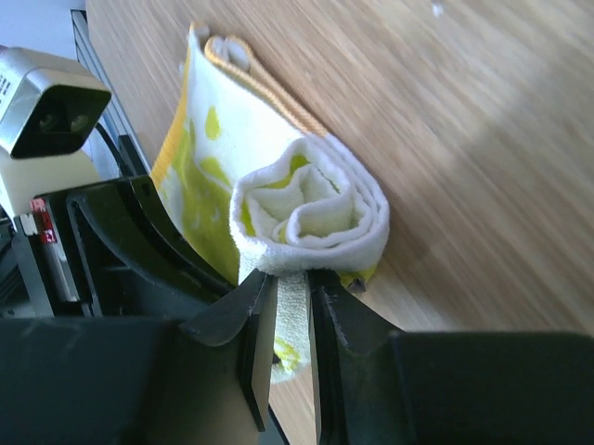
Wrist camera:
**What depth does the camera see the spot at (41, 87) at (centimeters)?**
The spot at (41, 87) sits 14.9 centimeters from the camera.

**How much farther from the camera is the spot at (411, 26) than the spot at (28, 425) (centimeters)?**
The depth of the spot at (411, 26) minus the depth of the spot at (28, 425) comes out to 7.0 centimeters.

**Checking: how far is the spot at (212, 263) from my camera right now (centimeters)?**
In this image, the depth of the spot at (212, 263) is roughly 22.2 centimeters.

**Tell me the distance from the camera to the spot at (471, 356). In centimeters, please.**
The camera is separated from the spot at (471, 356) by 3.3 centimeters.

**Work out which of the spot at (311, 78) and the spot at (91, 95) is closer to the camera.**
Checking the spot at (311, 78) against the spot at (91, 95), the one with less depth is the spot at (311, 78).

